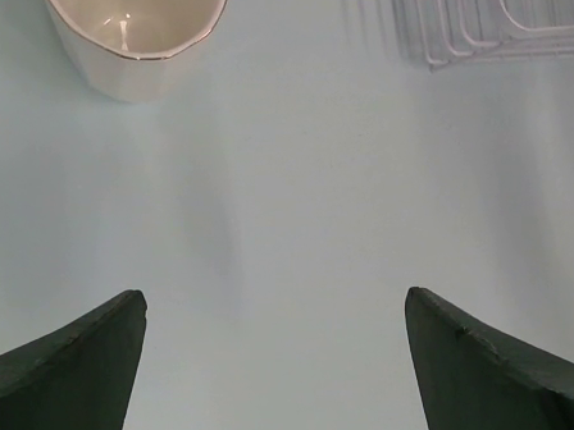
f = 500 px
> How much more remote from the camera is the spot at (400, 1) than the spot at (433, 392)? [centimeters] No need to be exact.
29 cm
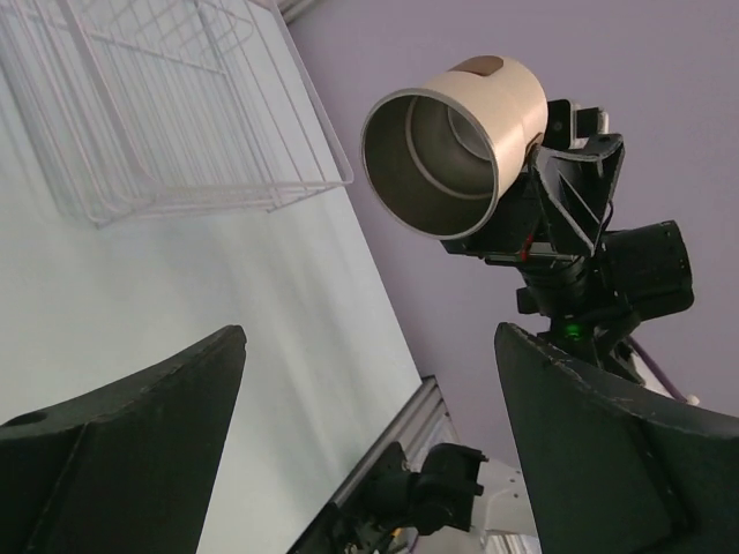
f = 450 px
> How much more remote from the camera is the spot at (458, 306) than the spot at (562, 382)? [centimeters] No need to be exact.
71 cm
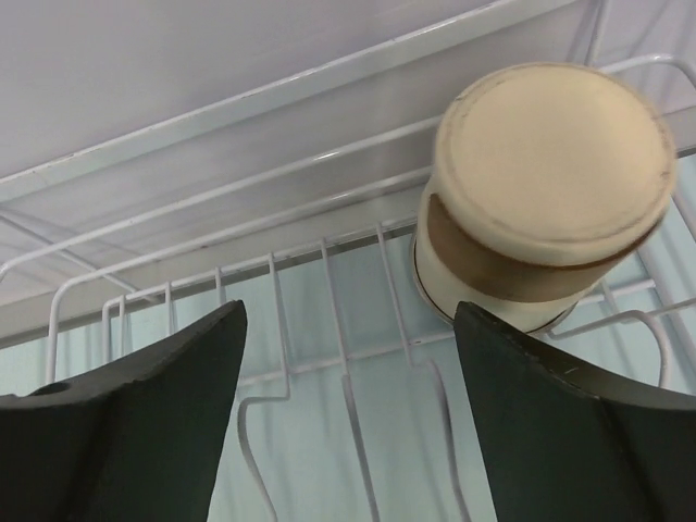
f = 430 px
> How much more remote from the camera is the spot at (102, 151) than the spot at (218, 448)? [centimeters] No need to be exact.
3 cm
